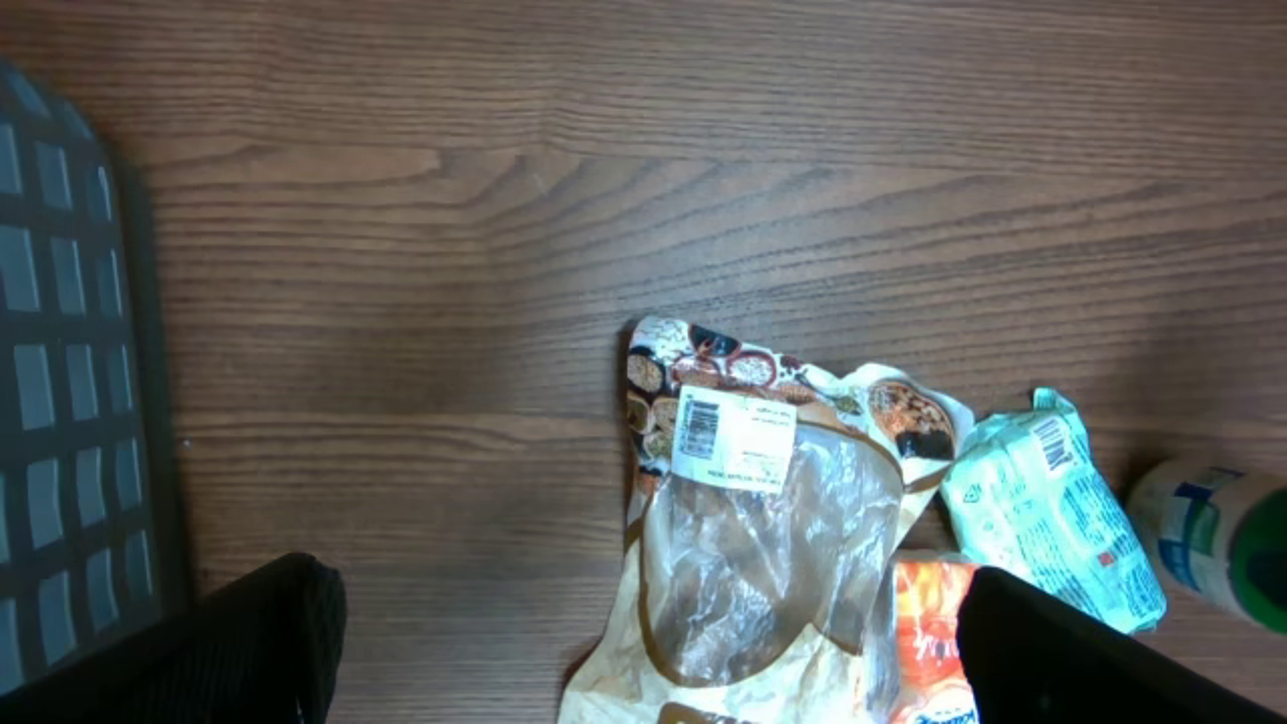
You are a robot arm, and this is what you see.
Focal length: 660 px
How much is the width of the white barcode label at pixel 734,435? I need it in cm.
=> 4.8
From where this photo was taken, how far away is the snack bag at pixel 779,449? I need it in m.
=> 0.270
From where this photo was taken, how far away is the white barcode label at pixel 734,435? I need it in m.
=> 0.270
